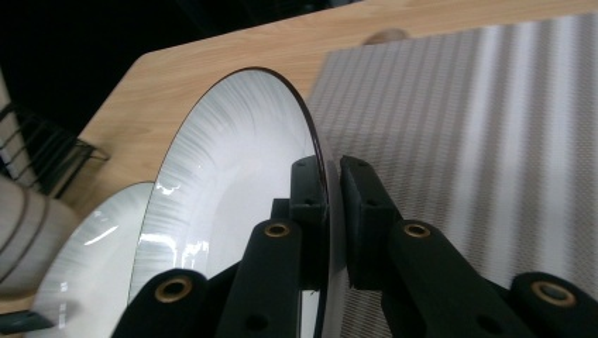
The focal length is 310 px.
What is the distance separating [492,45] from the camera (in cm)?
24.0

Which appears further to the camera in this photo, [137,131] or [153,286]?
[137,131]

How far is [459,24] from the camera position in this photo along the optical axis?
0.881ft

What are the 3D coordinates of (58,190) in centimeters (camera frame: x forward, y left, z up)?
(41.7, 32.9, -3.1)

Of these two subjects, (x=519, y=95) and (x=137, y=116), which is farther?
(x=137, y=116)

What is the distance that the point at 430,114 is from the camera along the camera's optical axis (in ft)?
0.768

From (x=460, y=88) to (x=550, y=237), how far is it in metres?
0.123

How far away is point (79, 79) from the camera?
1193 mm

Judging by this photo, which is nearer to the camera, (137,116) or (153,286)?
(153,286)

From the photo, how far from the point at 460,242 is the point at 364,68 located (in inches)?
7.32

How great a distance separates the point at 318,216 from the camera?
0.250 feet

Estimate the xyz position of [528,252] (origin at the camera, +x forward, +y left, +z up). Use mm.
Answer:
(161, -122, -45)

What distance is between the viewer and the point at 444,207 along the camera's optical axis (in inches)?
7.61

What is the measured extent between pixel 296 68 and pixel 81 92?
4.022 ft

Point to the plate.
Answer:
(233,162)

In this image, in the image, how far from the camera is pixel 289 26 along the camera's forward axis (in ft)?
1.349

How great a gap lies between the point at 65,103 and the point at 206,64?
3.397ft

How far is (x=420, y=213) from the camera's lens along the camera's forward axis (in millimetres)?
198

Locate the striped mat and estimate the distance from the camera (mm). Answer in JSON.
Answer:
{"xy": [480, 111], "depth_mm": 215}
